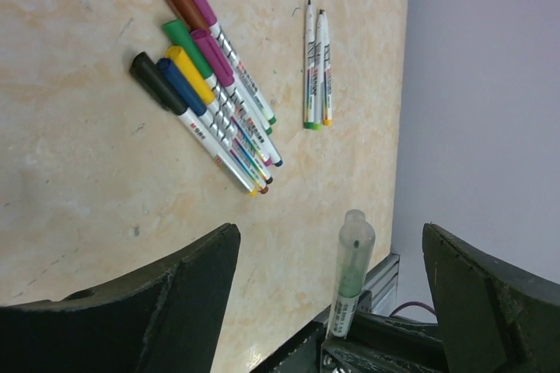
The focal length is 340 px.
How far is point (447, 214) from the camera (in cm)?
75.0
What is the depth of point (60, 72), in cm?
16.5
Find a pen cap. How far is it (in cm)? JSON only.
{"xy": [148, 73], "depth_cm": 19.6}
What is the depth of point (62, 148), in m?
0.169
